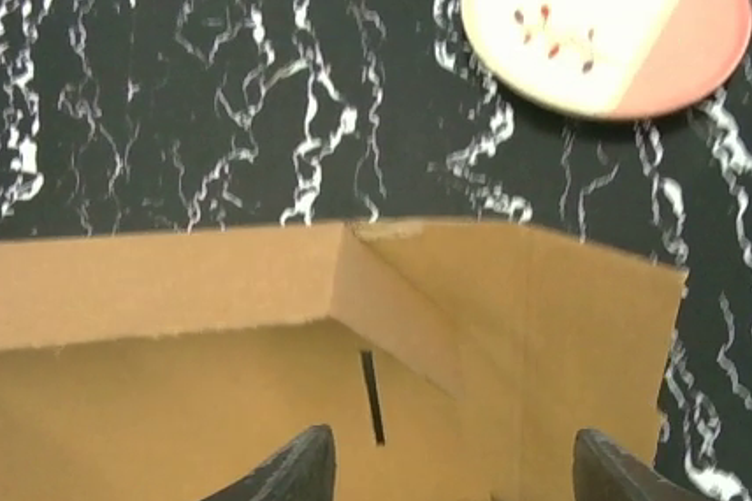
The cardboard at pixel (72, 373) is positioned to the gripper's left.
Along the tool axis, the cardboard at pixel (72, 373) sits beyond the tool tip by 0.100 m.
